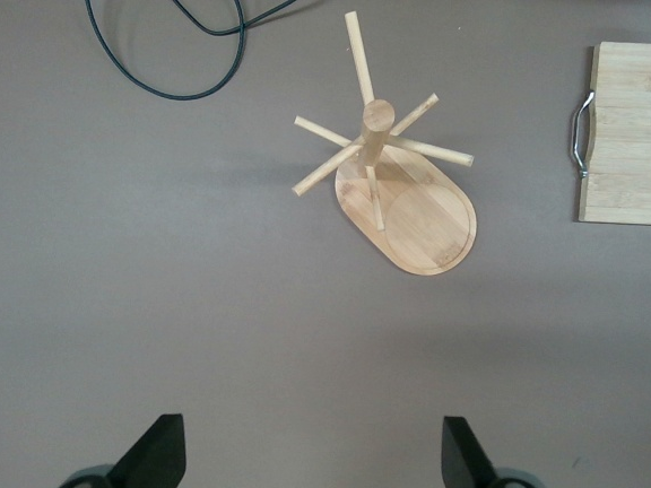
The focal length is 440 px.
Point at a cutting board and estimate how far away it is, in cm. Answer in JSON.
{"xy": [628, 189], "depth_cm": 60.2}
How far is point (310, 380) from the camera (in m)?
0.65
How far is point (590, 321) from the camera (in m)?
0.64
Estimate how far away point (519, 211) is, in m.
0.62
